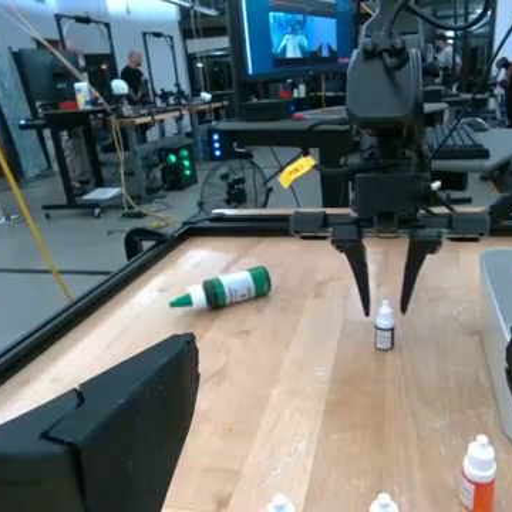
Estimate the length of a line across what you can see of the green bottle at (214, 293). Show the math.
Physical size ≈ 11.9 cm
Opposite edges: (169, 304), (269, 280)
Size in pixels = √((269 − 169)² + (304 − 280)²) = 103 px
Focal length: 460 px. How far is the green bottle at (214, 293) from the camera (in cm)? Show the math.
Distance from the camera = focal length × physical size / size in pixels = 460 × 11.9 / 103 = 53.1 cm
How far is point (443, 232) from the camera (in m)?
0.41
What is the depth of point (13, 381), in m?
0.43
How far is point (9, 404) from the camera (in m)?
0.40
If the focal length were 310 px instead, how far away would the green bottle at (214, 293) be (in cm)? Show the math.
Distance from the camera = focal length × physical size / size in pixels = 310 × 11.9 / 103 = 35.8 cm
